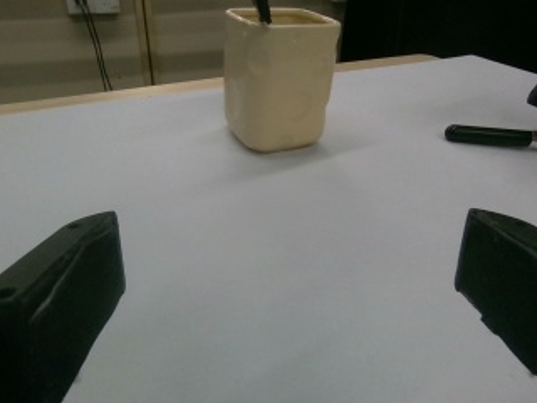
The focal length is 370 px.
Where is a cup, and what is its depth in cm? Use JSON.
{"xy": [279, 54], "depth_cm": 27.8}
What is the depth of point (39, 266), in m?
0.069
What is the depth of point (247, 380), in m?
0.165
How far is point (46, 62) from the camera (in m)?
1.246
